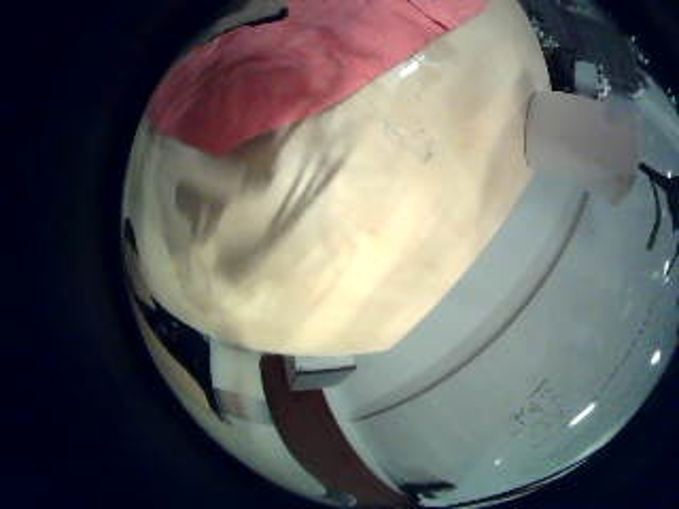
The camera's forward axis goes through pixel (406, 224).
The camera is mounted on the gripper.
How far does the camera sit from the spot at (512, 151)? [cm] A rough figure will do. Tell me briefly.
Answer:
Approximately 22 centimetres.
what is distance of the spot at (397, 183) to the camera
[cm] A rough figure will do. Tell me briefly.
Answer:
That's 14 centimetres.
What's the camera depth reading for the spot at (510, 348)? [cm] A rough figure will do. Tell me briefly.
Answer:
Looks like 48 centimetres.
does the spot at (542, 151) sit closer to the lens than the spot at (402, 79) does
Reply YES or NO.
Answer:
NO
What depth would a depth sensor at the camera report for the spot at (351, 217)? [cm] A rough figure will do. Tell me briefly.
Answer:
Somewhere near 14 centimetres.
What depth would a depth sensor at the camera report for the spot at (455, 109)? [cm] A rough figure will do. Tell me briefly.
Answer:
The spot at (455, 109) sits about 13 centimetres away.
